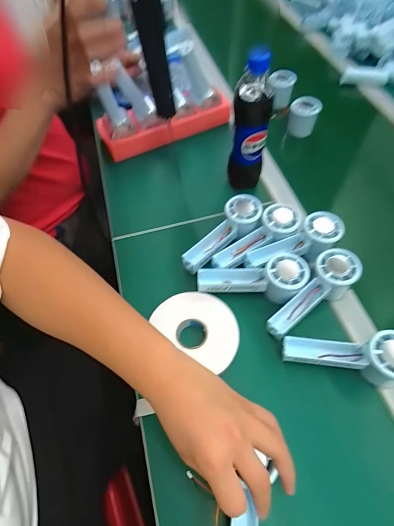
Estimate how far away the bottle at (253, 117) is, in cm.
51.4
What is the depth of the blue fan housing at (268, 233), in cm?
48.5
